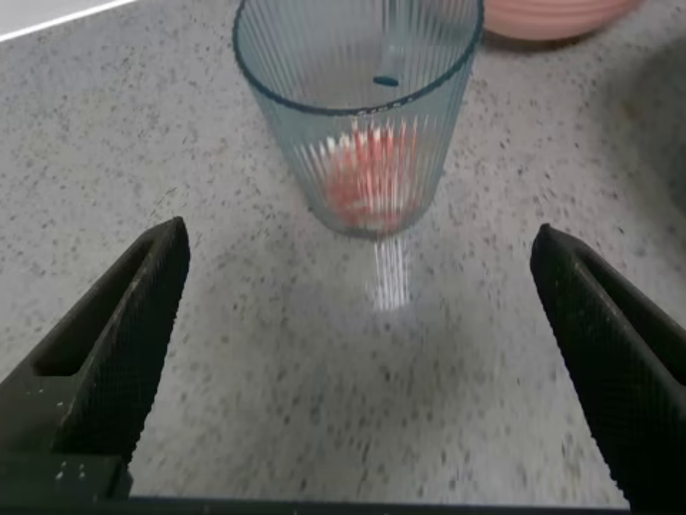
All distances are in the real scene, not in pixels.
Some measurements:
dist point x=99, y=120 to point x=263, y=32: 180 millimeters.
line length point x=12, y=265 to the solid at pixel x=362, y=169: 220 millimeters.
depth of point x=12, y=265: 258 millimeters.
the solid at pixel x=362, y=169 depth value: 173 millimeters.
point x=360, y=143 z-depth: 157 millimeters.
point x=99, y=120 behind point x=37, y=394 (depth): 225 millimeters.
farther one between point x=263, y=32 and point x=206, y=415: Point x=206, y=415.
